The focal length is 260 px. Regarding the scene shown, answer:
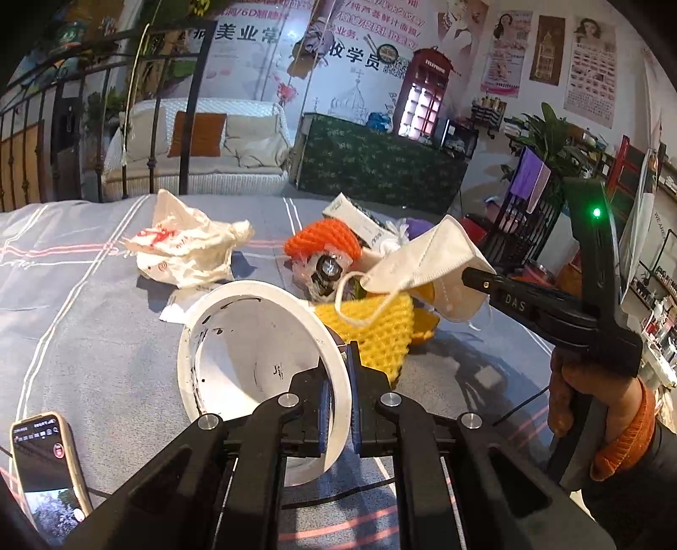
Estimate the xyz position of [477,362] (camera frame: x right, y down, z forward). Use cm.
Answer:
(14.7, 8.3, 24.2)

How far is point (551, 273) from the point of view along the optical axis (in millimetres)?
1679

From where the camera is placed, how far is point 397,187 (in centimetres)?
244.5

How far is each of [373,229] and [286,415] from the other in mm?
315

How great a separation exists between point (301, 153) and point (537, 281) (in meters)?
2.237

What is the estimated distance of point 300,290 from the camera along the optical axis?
0.281 m

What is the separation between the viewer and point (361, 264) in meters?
0.257

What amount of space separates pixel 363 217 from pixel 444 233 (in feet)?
0.562

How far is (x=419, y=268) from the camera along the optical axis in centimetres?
20.0

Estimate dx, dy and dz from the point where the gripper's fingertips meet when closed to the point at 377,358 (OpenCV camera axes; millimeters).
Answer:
(25, 15, 39)

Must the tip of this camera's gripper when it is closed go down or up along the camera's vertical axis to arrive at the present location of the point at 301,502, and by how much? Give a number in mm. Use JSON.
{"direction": "down", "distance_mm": 87}

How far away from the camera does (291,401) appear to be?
7.6 centimetres

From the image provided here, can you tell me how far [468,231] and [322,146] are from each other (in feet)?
4.528

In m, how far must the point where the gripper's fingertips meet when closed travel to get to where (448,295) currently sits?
0.128

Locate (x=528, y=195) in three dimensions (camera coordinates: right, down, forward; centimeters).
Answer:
(124.9, -59.2, 131.9)

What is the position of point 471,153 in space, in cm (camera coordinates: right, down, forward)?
(155.3, -154.7, 249.4)

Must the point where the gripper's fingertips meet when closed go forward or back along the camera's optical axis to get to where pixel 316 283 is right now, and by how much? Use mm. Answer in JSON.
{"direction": "forward", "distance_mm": 115}

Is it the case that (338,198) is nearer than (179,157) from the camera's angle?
Yes

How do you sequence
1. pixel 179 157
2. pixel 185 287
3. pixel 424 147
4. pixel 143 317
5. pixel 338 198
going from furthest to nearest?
pixel 424 147
pixel 179 157
pixel 338 198
pixel 185 287
pixel 143 317

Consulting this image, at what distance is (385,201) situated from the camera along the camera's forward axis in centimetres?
249.7

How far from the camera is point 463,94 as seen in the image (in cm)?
231.3

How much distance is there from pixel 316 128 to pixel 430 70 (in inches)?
62.75

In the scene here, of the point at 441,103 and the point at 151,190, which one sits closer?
the point at 151,190

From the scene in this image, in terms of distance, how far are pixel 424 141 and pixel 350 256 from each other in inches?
114.80

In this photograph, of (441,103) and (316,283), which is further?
(441,103)

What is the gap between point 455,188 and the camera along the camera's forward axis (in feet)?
8.780

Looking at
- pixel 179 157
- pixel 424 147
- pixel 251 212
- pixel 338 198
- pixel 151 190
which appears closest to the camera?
pixel 338 198
